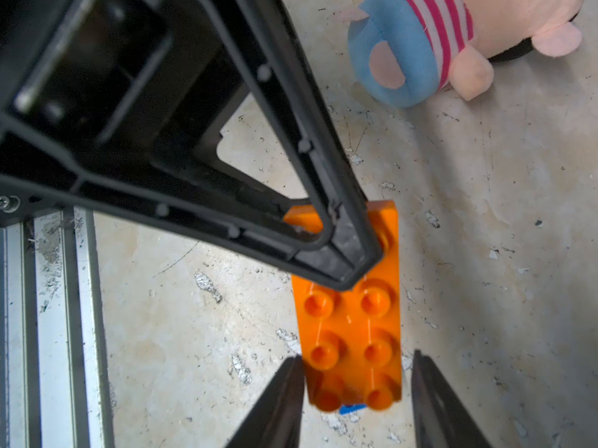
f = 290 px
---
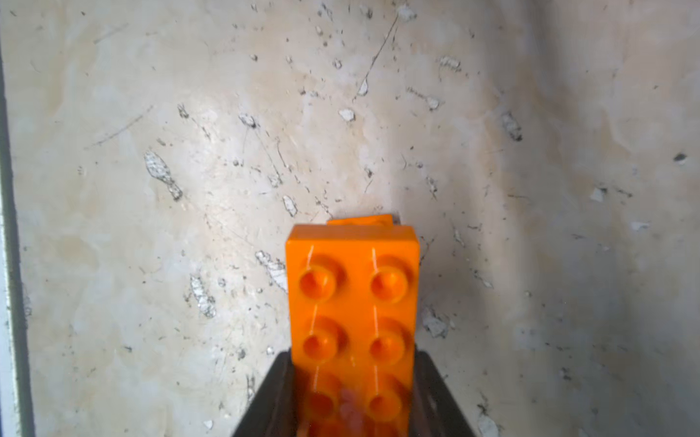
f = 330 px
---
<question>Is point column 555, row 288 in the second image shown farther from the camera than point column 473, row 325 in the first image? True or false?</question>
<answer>false</answer>
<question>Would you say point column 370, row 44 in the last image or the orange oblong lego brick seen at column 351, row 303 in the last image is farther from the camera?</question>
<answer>point column 370, row 44 in the last image</answer>
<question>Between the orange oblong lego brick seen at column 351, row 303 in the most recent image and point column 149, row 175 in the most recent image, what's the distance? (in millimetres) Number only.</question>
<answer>139</answer>
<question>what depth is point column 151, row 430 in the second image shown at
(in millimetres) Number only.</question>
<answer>166</answer>
